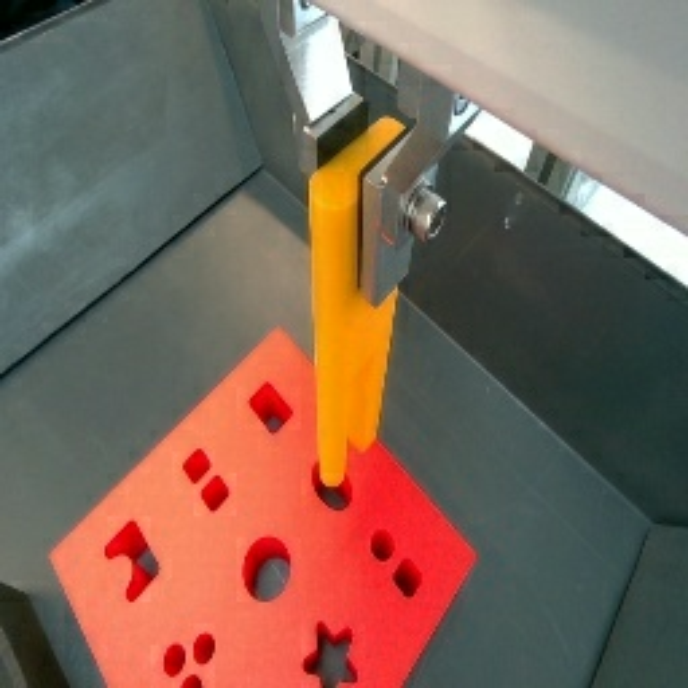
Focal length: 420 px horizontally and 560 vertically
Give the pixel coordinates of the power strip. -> The camera can't see the power strip from here.
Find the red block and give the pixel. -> (x=280, y=552)
